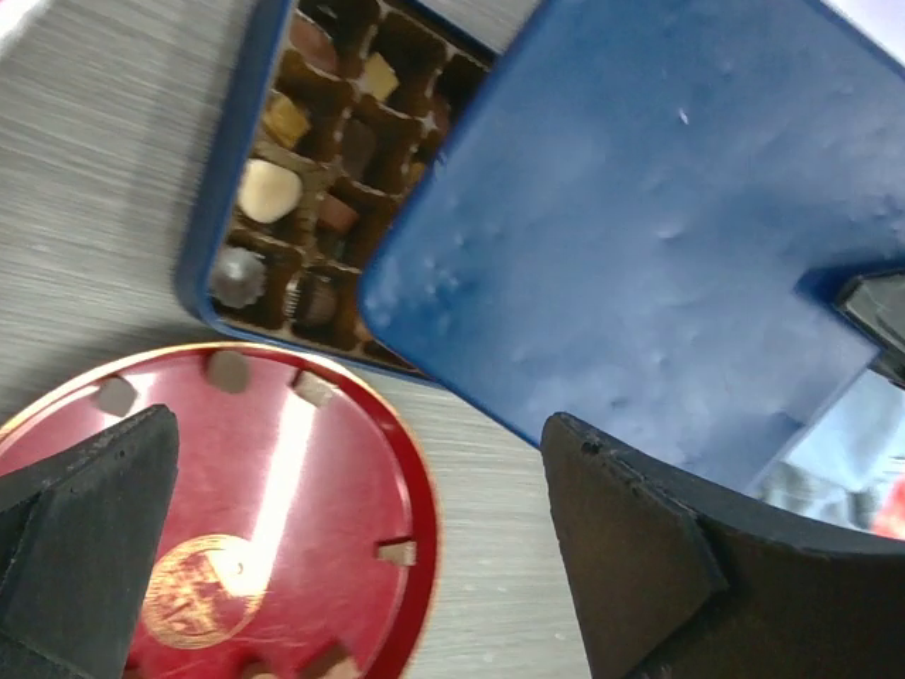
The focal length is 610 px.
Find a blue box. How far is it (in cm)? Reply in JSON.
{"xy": [311, 260], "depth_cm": 30.6}
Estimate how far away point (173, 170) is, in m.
0.312
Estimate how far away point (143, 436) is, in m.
0.126
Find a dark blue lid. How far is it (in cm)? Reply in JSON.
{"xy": [703, 161], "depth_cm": 21.6}
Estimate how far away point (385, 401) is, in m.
0.364
